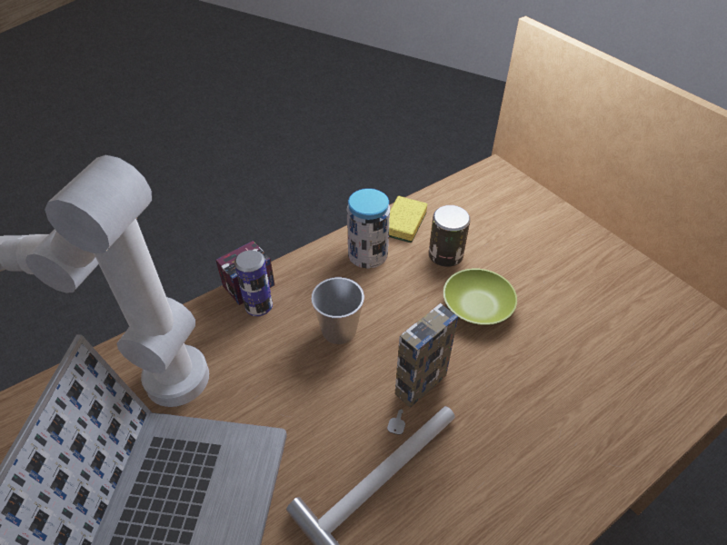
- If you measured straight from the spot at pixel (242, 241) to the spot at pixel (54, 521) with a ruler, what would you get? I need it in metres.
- 1.70 metres
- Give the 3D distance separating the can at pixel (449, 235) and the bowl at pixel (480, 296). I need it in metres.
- 0.13 metres
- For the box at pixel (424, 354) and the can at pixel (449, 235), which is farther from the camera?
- the can
